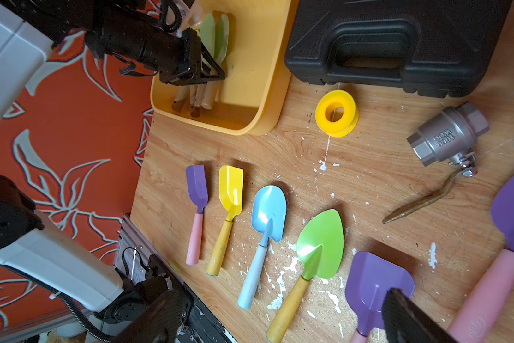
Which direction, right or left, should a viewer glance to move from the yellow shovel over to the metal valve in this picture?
right
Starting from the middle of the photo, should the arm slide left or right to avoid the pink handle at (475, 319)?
left
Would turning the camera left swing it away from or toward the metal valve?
away from
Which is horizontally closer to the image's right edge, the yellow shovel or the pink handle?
the pink handle
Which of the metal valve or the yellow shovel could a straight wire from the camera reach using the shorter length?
the metal valve
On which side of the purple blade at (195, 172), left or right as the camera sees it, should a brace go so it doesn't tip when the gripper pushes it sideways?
left
